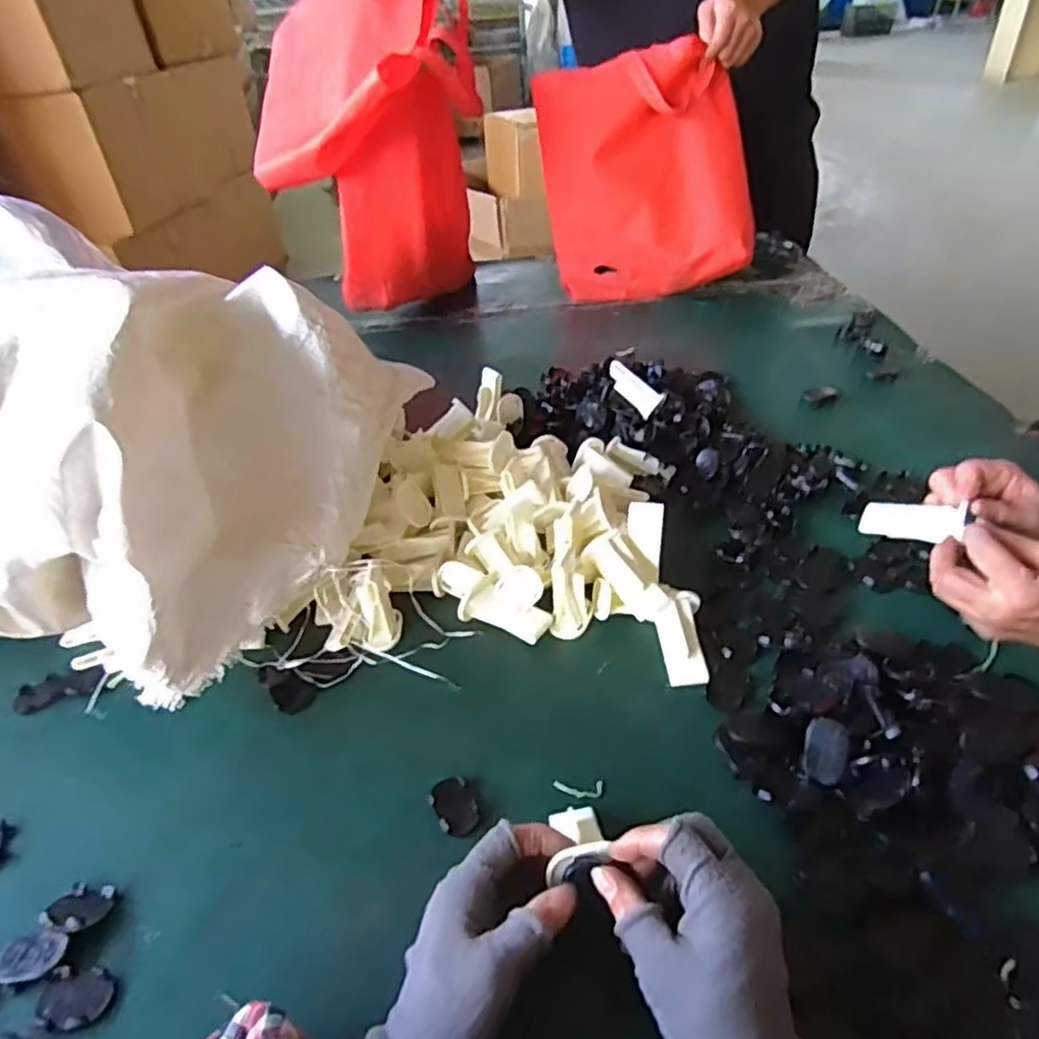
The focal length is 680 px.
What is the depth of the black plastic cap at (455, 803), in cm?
47.4
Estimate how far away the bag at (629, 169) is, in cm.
105.8
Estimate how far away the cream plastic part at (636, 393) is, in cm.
80.9
